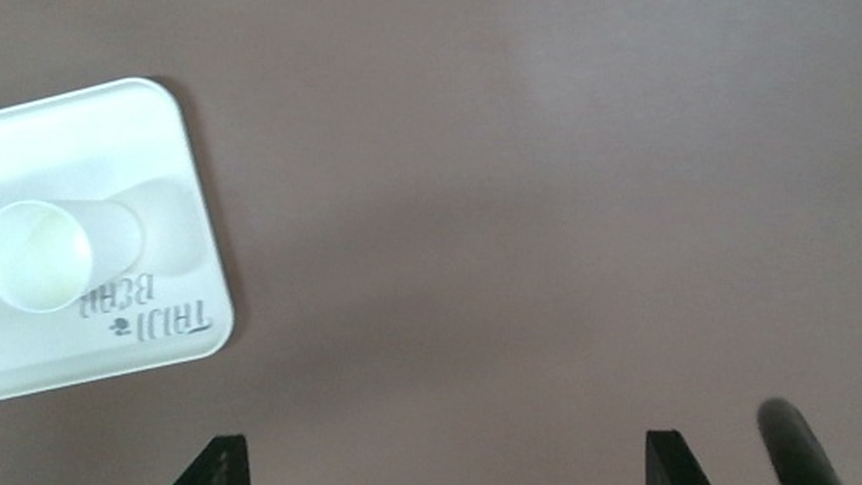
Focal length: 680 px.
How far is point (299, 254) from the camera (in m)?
0.518
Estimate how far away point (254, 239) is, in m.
0.518
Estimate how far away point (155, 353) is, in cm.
52.8
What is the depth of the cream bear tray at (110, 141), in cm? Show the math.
Physical size ≈ 22.1 cm
Edges: (26, 104), (86, 379)
Apparent size = √((86 − 26)² + (379 − 104)²) = 281 px
Distance = focal length × physical size / apparent size = 680 × 22.1 / 281 = 53.5 cm
